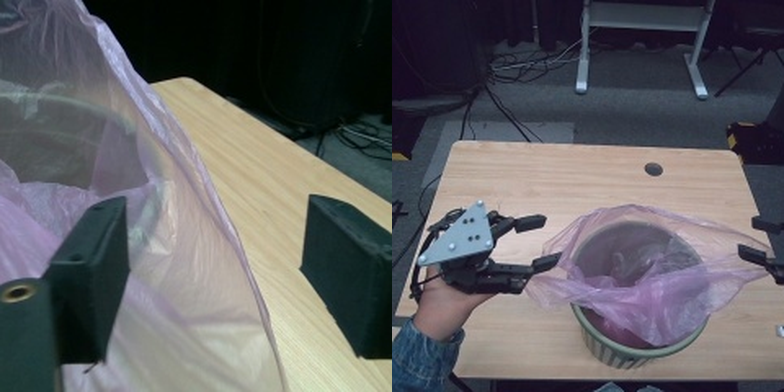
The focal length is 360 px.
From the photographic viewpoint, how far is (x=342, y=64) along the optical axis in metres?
1.635

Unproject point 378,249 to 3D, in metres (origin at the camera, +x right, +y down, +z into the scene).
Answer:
(0.037, 0.011, 0.072)

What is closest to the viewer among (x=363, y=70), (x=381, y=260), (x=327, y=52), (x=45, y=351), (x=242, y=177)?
(x=45, y=351)

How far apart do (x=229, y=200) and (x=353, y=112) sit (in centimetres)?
184.2

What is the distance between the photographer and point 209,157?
23.16 inches

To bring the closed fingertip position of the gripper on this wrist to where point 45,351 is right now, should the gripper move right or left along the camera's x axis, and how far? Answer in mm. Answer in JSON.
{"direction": "left", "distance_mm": 27}

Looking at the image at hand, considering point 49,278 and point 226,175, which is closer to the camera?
point 49,278

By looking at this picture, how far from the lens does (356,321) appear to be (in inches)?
3.07

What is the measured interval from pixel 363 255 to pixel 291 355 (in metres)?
0.313

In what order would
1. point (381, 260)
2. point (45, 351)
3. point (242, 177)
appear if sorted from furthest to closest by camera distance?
1. point (242, 177)
2. point (381, 260)
3. point (45, 351)

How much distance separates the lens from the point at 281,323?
371mm

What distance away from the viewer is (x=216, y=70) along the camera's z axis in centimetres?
176.7

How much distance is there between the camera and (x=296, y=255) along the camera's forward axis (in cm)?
44.5

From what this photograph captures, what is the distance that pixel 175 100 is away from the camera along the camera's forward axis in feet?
2.400

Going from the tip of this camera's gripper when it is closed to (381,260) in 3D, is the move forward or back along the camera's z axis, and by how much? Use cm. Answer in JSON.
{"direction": "back", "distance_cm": 4.3}

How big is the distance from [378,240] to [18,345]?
7.0 cm

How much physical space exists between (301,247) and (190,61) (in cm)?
149.5

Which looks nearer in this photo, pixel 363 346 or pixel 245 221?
pixel 363 346

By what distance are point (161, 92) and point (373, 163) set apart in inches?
57.67

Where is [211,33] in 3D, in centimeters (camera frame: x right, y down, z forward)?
(7.3, -77.9, 169.8)

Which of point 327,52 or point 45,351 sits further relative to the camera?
point 327,52

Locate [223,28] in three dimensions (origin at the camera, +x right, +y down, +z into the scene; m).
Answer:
(0.123, -0.768, 1.626)

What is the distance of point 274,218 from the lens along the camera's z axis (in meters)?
0.495

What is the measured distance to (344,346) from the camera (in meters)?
0.359

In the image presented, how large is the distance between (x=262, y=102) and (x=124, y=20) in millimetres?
791

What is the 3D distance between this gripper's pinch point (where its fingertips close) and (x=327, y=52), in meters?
1.720

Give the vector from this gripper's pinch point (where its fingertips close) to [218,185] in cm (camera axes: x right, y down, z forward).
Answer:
(2.7, -2.2, 42.4)
